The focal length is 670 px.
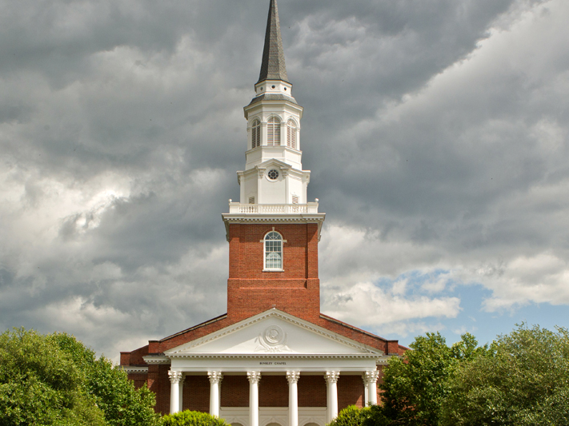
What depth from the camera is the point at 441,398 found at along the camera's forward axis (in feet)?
114

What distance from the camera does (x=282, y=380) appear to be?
163 ft

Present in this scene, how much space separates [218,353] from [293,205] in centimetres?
1298

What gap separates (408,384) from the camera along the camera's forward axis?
36.7 m

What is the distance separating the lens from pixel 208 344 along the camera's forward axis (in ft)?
154

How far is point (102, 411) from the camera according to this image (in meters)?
30.7

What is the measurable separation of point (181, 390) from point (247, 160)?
18.8 meters

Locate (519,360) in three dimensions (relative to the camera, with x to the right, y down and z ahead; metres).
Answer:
(8.85, 5.58, 25.61)

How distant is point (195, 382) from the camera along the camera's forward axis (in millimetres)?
49349

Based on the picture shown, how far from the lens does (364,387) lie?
161 feet

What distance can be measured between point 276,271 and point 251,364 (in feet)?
26.0

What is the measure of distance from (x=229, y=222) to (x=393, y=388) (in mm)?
19470

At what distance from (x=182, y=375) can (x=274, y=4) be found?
107 feet

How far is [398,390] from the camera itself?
3758 centimetres

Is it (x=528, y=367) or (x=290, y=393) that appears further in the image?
(x=290, y=393)

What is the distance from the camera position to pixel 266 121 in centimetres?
5408

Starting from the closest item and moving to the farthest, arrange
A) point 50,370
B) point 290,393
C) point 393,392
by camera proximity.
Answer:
1. point 50,370
2. point 393,392
3. point 290,393

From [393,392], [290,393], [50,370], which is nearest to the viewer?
[50,370]

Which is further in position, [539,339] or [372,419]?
[372,419]

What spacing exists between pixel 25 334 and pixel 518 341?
19.1 m

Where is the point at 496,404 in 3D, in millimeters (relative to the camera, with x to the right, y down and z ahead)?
(7710, 6992, 24680)

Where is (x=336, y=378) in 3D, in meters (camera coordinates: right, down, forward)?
(3.58, 11.45, 46.53)

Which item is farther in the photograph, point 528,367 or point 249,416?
point 249,416
